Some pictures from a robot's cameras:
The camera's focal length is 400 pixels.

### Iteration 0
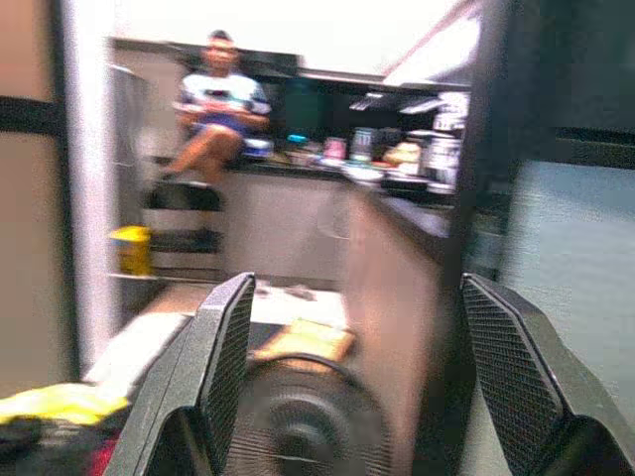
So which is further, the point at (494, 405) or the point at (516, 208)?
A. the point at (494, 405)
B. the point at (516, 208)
B


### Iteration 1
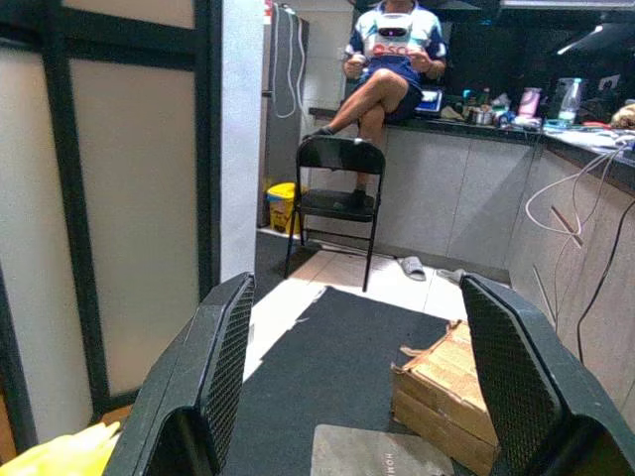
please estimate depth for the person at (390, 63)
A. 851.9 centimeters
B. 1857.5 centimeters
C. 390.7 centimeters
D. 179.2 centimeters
D

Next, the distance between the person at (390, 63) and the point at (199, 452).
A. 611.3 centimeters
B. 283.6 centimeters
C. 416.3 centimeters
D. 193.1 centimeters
D

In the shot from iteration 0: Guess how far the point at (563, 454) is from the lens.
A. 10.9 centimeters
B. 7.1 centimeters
B

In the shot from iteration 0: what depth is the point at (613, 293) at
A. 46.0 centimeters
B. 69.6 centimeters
A

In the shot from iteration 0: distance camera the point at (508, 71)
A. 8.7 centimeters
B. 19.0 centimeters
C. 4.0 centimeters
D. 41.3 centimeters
D

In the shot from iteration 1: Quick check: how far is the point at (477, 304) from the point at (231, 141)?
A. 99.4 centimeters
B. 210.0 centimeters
A

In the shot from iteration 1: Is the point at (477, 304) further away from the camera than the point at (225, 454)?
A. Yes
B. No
A

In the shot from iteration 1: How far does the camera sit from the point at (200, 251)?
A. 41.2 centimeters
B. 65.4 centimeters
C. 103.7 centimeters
C

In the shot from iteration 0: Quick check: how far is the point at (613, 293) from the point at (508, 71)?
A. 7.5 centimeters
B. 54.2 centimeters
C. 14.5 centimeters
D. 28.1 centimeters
D

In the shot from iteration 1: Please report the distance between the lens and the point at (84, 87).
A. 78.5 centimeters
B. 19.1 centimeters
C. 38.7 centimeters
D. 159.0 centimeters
A

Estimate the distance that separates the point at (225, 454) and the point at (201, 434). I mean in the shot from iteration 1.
1.4 centimeters

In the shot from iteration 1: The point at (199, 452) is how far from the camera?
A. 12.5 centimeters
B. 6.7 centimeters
B

